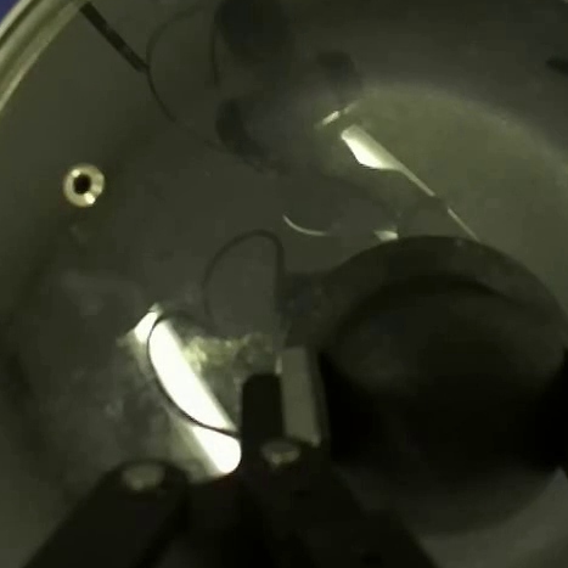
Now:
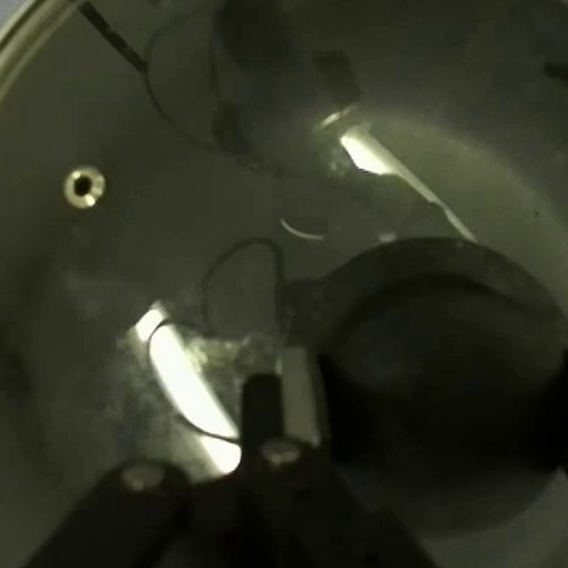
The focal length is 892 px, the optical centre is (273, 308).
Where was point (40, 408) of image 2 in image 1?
moved
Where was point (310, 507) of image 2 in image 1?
on the gripper
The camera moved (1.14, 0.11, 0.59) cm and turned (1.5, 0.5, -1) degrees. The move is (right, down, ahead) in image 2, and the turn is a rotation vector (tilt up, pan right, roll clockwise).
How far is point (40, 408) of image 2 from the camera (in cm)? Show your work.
Match in image 1: it moved, so can't triangulate
Estimated depth ≈ 21.6 cm
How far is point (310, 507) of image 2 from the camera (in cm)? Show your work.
Match in image 1: it moves with the camera, so can't triangulate
Estimated depth ≈ 11.1 cm
